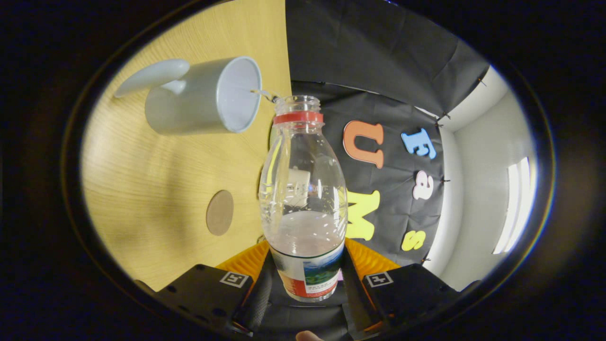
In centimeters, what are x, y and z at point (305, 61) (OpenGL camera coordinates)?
(-1.1, 81.3, -69.5)

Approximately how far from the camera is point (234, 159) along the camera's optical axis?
0.330 metres

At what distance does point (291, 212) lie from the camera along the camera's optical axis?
0.306 feet

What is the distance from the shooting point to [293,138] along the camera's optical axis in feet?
0.311

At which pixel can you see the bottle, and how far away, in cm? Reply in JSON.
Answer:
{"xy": [303, 190], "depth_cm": 9.1}

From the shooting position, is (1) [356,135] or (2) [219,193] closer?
(2) [219,193]

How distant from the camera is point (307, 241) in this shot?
94 mm

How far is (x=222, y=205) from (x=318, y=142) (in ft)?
0.920

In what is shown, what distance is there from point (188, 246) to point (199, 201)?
92mm

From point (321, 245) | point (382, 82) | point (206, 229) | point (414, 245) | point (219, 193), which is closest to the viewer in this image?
point (321, 245)

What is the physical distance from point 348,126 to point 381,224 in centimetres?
74.4

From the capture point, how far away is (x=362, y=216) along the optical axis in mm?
857

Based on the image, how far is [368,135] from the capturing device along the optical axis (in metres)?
0.922

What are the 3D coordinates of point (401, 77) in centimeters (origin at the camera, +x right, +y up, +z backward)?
(66.5, 80.1, -71.6)

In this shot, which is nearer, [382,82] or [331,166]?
[331,166]

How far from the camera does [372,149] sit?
3.004 ft

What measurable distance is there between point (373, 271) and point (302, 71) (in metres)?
1.104

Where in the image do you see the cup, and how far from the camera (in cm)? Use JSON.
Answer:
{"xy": [203, 97], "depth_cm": 7.7}

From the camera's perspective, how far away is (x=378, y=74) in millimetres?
739
